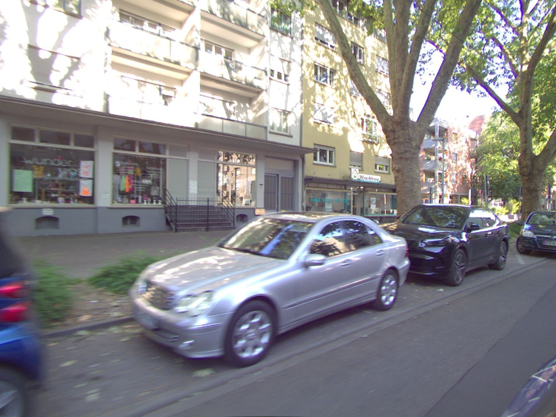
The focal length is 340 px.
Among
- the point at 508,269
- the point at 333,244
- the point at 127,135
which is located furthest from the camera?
the point at 127,135

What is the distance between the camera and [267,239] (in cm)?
553

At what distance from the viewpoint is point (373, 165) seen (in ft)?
92.7

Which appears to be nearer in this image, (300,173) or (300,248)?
(300,248)

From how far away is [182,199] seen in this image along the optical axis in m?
17.0

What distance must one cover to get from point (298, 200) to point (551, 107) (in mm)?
16761

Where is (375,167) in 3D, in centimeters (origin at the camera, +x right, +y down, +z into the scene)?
(795, -321, 2843)

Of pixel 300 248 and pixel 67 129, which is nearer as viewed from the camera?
pixel 300 248

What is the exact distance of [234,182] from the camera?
2115cm

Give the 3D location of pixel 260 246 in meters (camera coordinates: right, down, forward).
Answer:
(-0.27, 0.58, 5.42)

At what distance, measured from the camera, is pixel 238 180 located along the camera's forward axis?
64.0ft

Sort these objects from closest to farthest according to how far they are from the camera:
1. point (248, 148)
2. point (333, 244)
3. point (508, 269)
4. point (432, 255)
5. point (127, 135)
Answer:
1. point (333, 244)
2. point (432, 255)
3. point (508, 269)
4. point (127, 135)
5. point (248, 148)

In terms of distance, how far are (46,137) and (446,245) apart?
1861cm

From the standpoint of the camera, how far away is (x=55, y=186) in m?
15.4

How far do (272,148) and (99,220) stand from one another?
405 inches

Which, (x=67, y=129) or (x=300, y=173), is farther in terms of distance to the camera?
(x=300, y=173)

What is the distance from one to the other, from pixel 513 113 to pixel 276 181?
13700 mm

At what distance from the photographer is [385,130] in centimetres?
1170

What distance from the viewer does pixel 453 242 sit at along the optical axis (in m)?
6.77

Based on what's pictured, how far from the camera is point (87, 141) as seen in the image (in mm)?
15302

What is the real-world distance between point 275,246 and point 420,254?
10.4ft

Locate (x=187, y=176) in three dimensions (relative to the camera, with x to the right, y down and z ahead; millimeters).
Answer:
(-4552, -1530, 17101)

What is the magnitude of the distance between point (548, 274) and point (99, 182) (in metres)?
15.3
